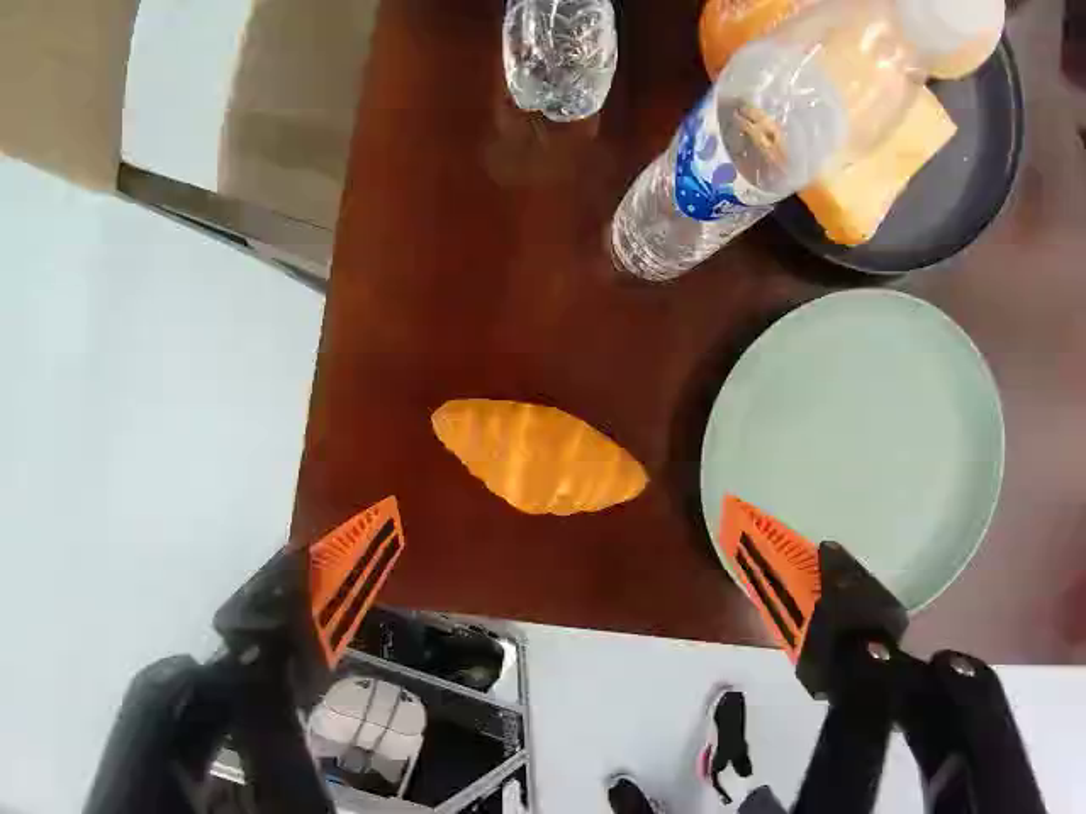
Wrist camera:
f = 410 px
What's the minimum gripper opening that fits around the croissant? Tell me briefly. Roughly 6.5 cm.
How far does the camera sit from the dark table? Tell me briefly. Depth: 29.3 cm.
What is the length of the croissant at its widest or tallest, whichever is longer? Tell me briefly. About 12.2 cm, I think.
Ranking the croissant and the dark plate at (929, 243) by distance from the camera, which comes out farther? Answer in a sentence. It would be the dark plate.
Estimate how far the dark plate at (929, 243) lies from the dark table in the physical scene. Tell me briefly. About 37.5 cm, straight-line.
